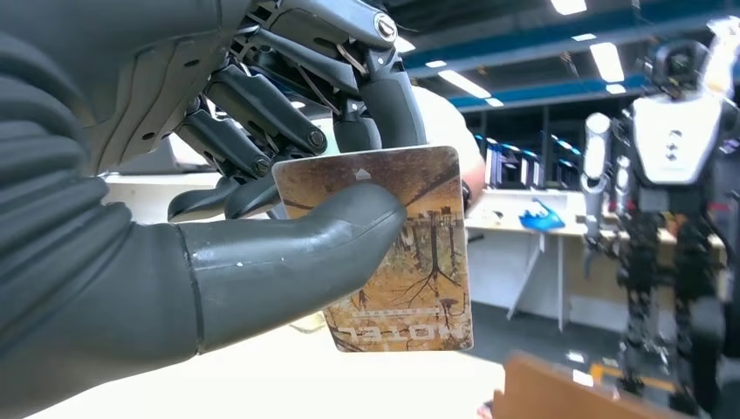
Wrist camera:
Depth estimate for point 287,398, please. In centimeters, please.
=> 38.9
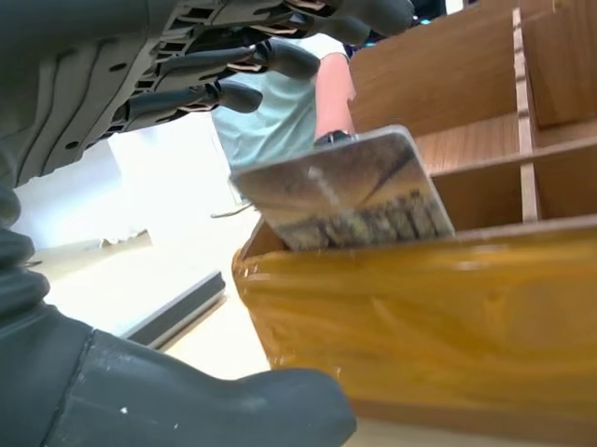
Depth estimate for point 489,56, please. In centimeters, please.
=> 20.6
